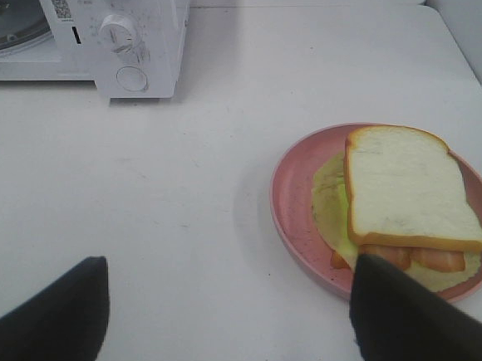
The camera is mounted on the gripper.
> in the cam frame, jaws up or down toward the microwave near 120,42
up
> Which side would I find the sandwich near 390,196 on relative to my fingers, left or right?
right
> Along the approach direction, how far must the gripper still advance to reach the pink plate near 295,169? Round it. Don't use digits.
thirty-two centimetres
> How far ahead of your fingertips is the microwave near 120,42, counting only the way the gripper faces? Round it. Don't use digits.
thirty-six centimetres
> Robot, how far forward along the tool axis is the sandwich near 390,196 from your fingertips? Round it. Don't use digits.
twenty-four centimetres
